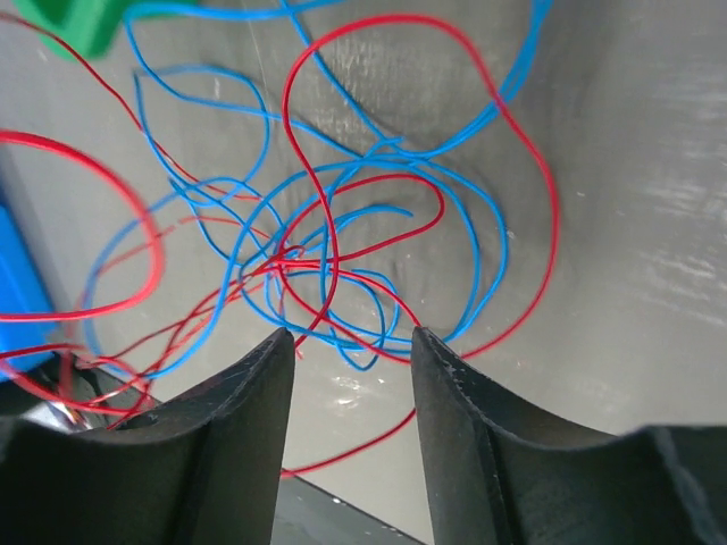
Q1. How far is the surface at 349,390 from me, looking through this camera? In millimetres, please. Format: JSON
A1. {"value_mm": 269}

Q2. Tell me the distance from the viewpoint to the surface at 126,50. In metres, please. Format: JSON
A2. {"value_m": 0.232}

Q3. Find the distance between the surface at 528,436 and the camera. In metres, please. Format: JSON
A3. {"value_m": 0.066}

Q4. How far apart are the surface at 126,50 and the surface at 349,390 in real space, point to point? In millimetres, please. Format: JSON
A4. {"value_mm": 224}

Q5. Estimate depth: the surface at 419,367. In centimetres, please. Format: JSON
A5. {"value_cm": 13.0}

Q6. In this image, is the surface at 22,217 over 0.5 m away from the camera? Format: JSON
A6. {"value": false}

